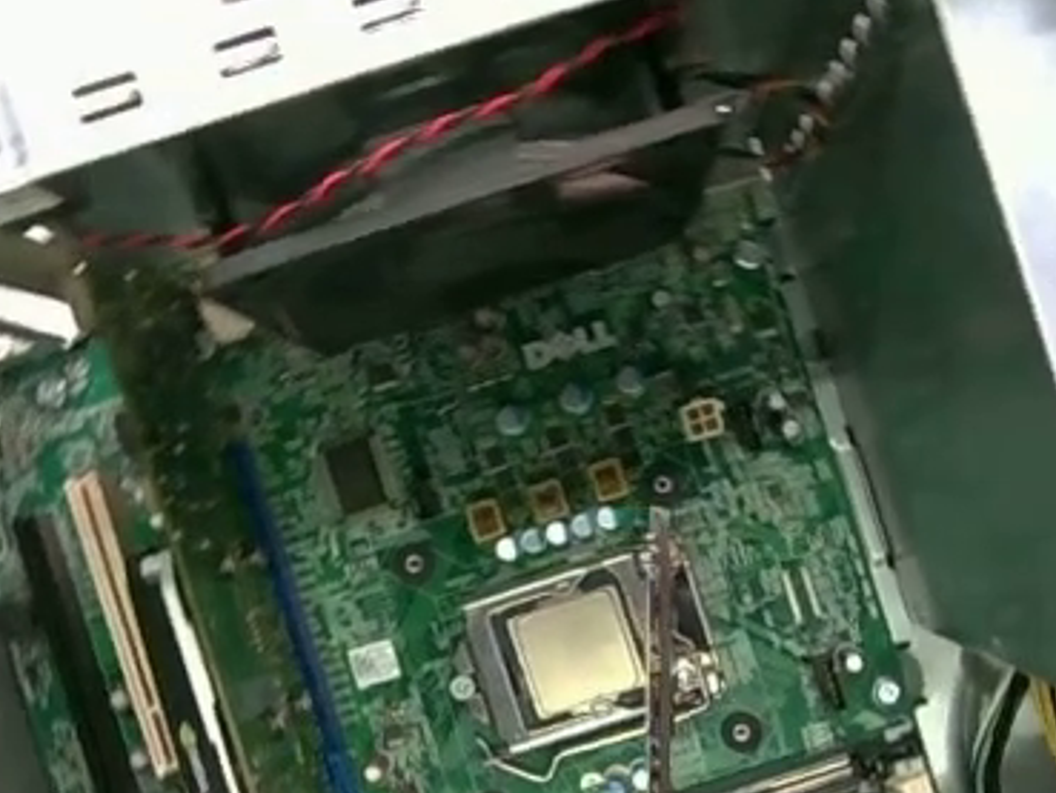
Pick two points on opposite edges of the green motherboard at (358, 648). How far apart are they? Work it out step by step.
Real size ≈ 24.6 cm
Opposite edges: (31, 705), (871, 559)
Size in pixels = √((871 − 31)² + (705 − 559)²) = 853 px
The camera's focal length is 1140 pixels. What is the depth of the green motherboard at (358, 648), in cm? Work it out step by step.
Distance = focal length × real size / size in pixels = 1140 × 24.6 / 853 = 32.9 cm
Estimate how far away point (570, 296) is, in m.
0.33
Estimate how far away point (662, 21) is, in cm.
18.3
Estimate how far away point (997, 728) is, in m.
0.32
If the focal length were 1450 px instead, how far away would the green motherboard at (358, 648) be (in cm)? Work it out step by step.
Distance = focal length × real size / size in pixels = 1450 × 24.6 / 853 = 41.8 cm
